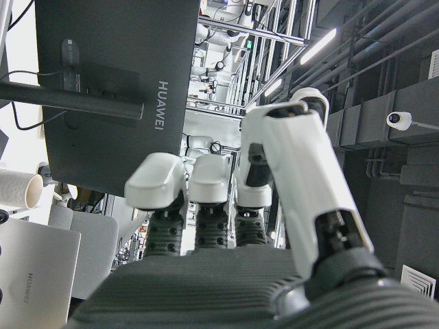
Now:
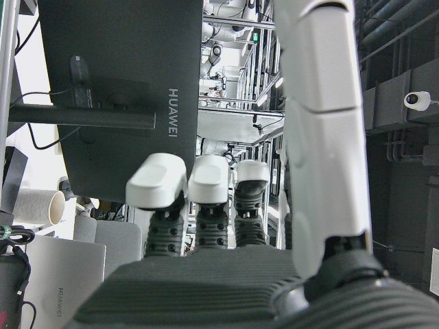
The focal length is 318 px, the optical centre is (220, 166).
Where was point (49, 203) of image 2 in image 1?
[26, 186]
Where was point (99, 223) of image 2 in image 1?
[76, 214]
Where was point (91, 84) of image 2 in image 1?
[81, 69]
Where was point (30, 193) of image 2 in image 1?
[7, 174]
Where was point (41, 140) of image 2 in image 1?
[24, 120]
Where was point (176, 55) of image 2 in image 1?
[169, 48]
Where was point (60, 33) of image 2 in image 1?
[54, 15]
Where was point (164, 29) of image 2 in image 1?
[160, 22]
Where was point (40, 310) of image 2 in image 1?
[6, 295]
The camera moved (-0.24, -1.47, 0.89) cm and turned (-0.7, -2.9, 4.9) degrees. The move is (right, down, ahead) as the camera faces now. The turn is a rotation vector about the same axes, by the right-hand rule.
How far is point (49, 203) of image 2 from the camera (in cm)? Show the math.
Match in image 1: (26, 186)
Lens distortion: small
With the camera's turn undone = (26, 186) rotated by (0.7, 2.9, -4.9) degrees = (50, 197)
Shift in y = 197 - 203 = -6 px, too small to triangulate
Depth by eye ≈ 74.2 cm
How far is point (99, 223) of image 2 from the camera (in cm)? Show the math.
Match in image 1: (76, 214)
Lens distortion: small
With the camera's turn undone = (76, 214) rotated by (0.7, 2.9, -4.9) degrees = (100, 220)
Shift in y = 220 - 223 = -3 px, too small to triangulate
Depth by eye ≈ 176.8 cm
